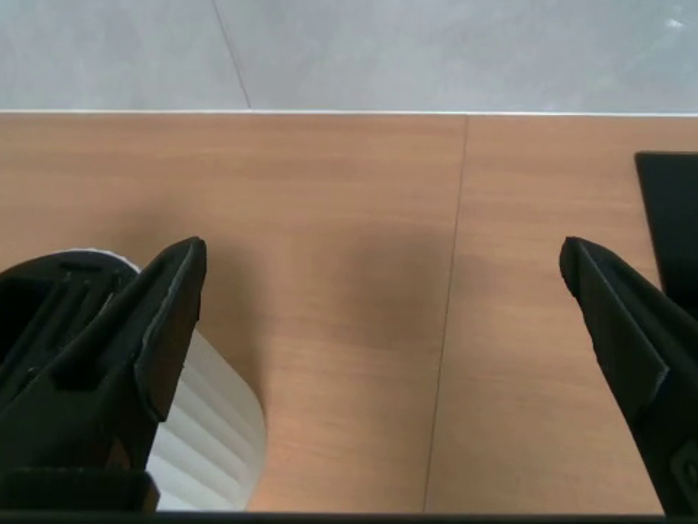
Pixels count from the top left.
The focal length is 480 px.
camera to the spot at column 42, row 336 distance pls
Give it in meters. 0.266 meters
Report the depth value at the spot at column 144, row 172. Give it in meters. 0.682 meters
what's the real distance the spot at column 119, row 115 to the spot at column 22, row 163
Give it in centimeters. 16.7 centimeters
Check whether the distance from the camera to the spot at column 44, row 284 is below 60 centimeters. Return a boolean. True
